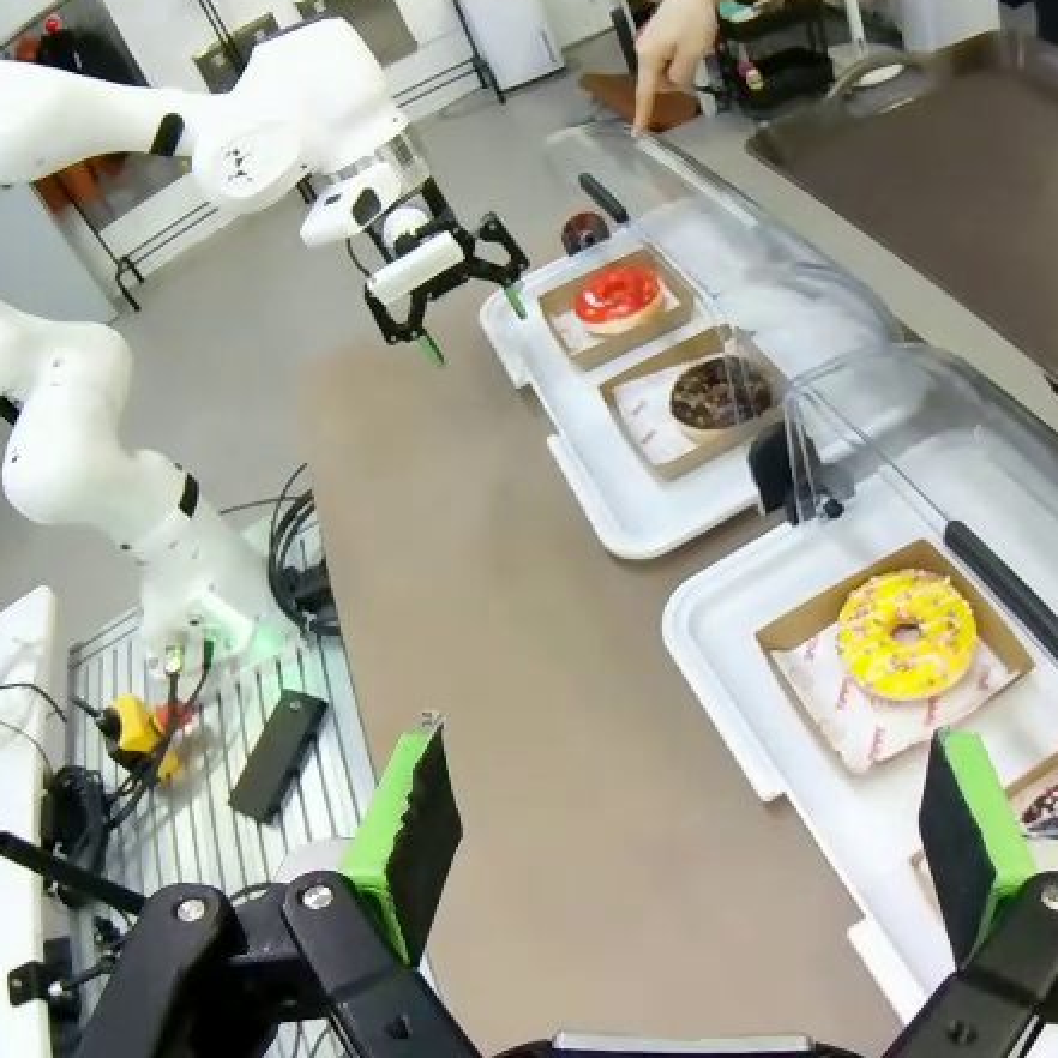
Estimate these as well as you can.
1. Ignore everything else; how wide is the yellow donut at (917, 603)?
9.2 centimetres
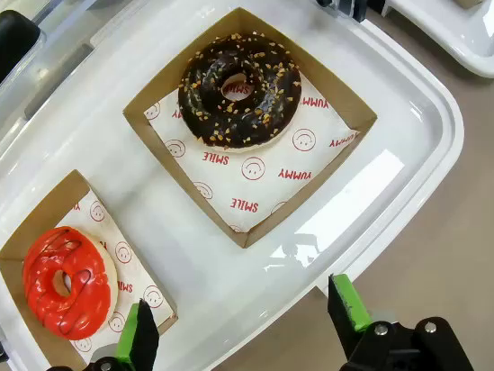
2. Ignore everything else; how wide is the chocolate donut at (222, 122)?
9.0 centimetres
